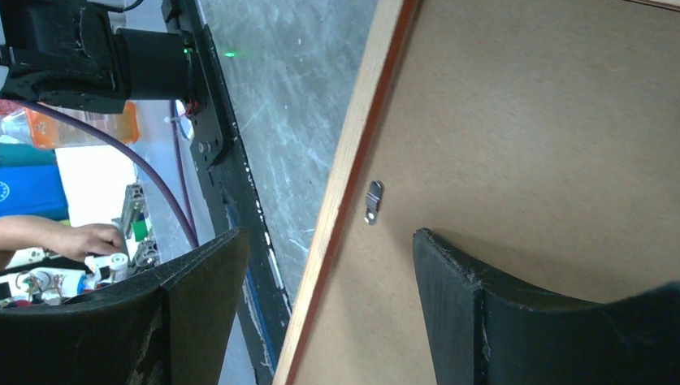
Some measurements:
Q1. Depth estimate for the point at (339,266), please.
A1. 20.7 cm.

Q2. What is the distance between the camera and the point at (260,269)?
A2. 31.9 cm.

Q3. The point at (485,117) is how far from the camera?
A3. 12.3 cm.

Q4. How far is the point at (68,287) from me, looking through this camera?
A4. 64.7 cm.

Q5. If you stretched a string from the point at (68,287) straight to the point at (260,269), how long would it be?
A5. 54.9 cm.

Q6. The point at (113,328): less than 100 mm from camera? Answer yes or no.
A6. Yes.

